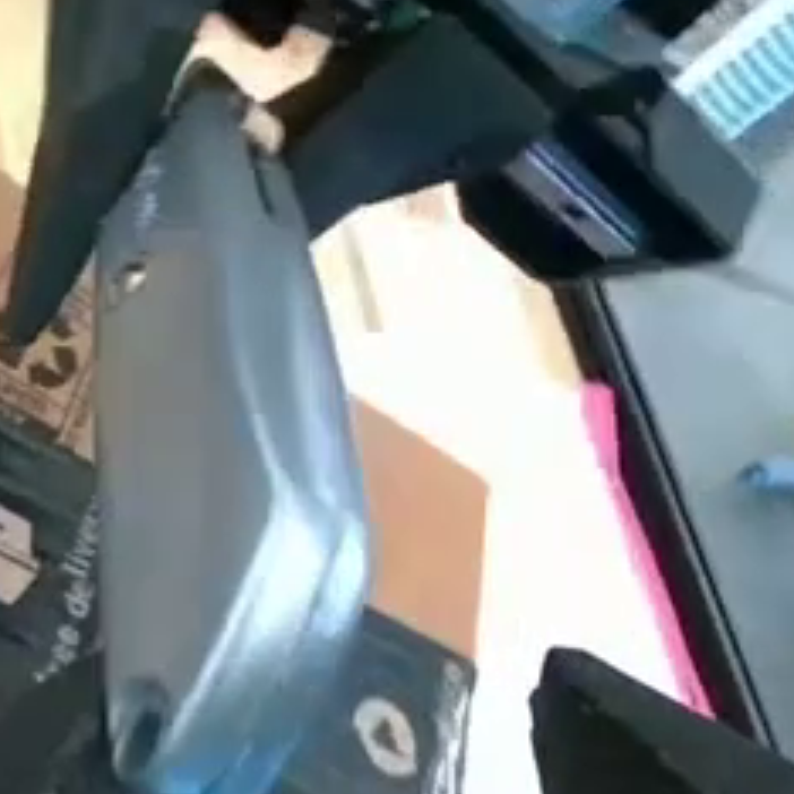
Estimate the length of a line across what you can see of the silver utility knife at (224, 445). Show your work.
True size ≈ 3.0 cm
Opposite edges: (96, 449), (351, 442)
Size in the image = sqrt((351 - 96)^2 + (449 - 442)^2) = 255 px
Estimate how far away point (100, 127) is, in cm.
16.4
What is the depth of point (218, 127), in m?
0.163
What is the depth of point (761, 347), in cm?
276.5
